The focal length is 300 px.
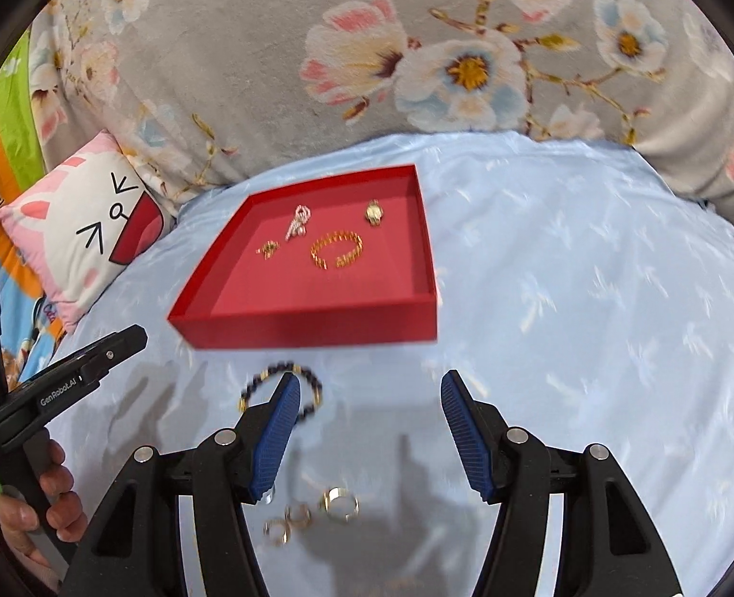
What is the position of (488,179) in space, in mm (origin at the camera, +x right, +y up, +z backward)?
(162, 160, -350)

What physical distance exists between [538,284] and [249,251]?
0.345 meters

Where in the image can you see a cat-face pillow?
[87, 233]

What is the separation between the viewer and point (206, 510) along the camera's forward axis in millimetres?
46

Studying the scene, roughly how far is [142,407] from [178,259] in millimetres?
269

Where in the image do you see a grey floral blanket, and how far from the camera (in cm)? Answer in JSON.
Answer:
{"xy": [417, 70], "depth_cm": 35.3}

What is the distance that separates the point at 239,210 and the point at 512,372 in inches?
14.72

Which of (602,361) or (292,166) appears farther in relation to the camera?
(292,166)

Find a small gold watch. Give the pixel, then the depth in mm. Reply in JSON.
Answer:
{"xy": [374, 212], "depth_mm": 353}

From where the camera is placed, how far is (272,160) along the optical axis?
0.513 m

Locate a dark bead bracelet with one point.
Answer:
(312, 381)

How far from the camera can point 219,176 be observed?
0.537 metres

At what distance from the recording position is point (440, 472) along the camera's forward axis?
154mm

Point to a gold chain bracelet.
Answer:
[336, 250]

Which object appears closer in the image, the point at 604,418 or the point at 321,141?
the point at 604,418

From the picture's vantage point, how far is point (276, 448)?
3.21 inches

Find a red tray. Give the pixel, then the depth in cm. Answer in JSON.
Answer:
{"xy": [302, 326], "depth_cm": 21.8}

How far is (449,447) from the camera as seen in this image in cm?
16.4

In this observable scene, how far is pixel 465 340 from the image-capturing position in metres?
0.218

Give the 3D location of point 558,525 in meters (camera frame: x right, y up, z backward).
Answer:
(0.113, -0.133, -0.107)

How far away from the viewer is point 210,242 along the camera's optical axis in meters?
0.427

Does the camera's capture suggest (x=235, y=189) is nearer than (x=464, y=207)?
No

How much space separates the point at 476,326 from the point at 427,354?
0.046 meters
